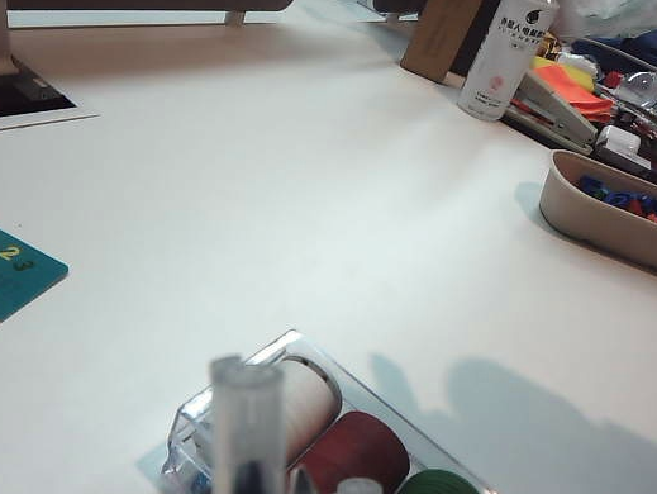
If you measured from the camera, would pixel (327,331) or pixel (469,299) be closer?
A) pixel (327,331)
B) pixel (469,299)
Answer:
A
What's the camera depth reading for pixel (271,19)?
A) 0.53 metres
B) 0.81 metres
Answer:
B
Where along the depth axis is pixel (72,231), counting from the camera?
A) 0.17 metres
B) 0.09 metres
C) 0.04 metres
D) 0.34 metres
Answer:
D
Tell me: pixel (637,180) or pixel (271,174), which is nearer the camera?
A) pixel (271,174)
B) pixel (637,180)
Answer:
A
